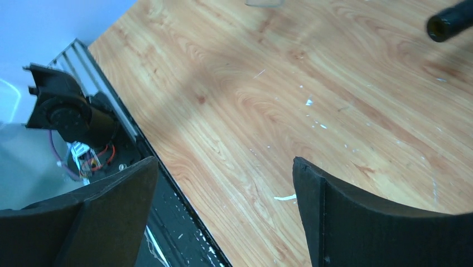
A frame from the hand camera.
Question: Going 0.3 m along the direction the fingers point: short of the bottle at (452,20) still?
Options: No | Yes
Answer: No

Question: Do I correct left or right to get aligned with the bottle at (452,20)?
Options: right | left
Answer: right

